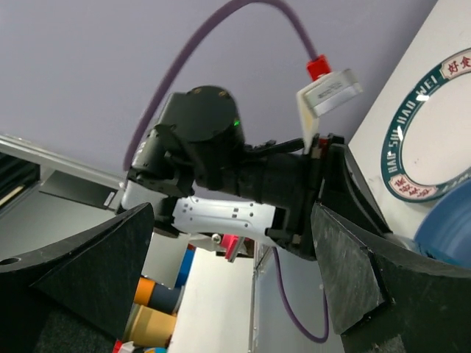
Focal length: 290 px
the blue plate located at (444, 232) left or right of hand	right
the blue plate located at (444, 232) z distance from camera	30.9 centimetres
